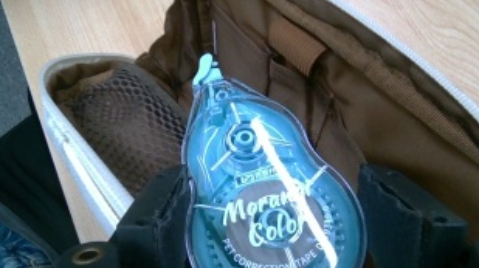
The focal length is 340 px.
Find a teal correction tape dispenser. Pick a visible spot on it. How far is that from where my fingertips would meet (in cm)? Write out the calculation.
Where the fingertips would meet: at (271, 183), depth ≈ 11.2 cm
Teal correction tape dispenser: at (275, 237), depth ≈ 8.0 cm
Ahead = object depth - fingertip depth = 8.0 - 11.2 = -3.2 cm
Right of the fingertips ≈ -0.1 cm
Down from the fingertips ≈ 1.1 cm
Distance = sqrt(ahead^2 + right^2 + down^2) = sqrt((-3.2)^2 + (-0.1)^2 + 1.1^2) = 3.4 cm
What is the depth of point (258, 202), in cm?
8.1
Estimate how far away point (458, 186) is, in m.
0.115
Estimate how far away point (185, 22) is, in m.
0.185
